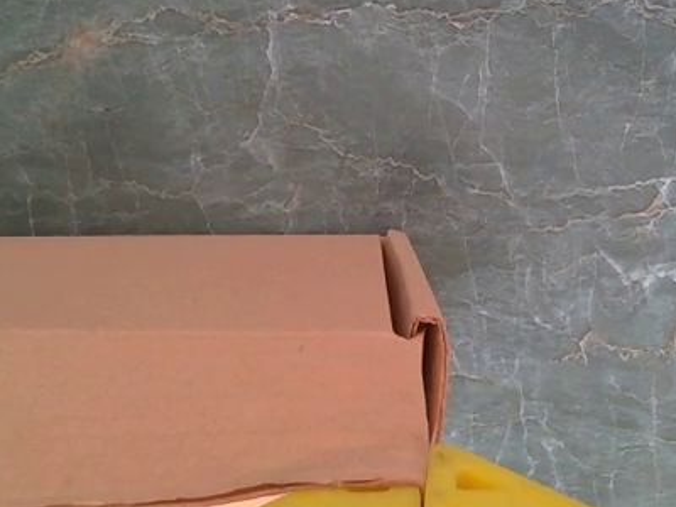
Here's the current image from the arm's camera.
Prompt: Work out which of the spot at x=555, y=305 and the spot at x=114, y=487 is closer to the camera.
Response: spot at x=114, y=487

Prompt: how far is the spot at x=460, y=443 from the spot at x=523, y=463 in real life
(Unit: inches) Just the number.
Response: 0.9

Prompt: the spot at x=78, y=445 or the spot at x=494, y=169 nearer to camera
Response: spot at x=78, y=445

